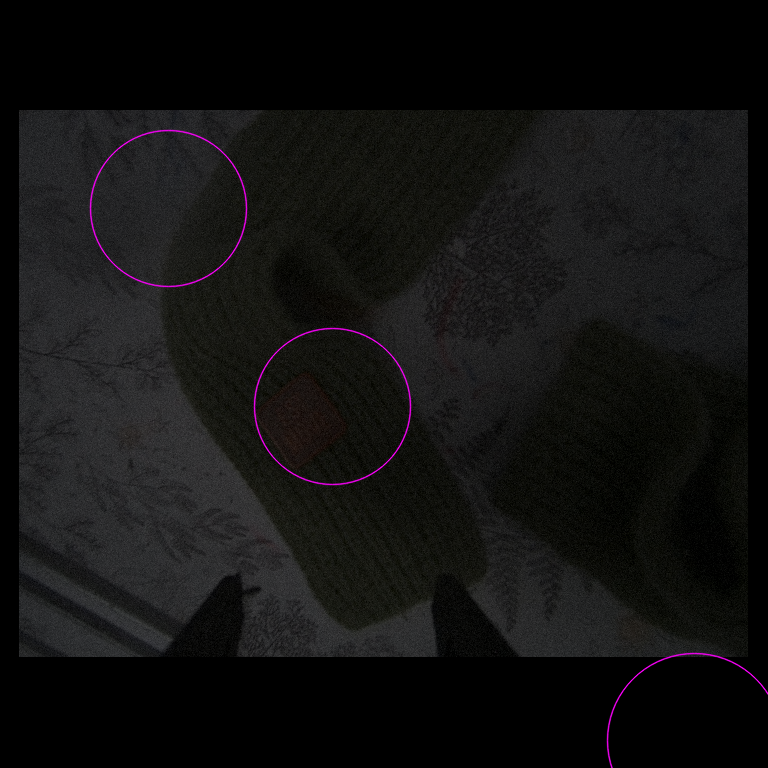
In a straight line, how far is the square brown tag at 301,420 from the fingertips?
7 cm away.

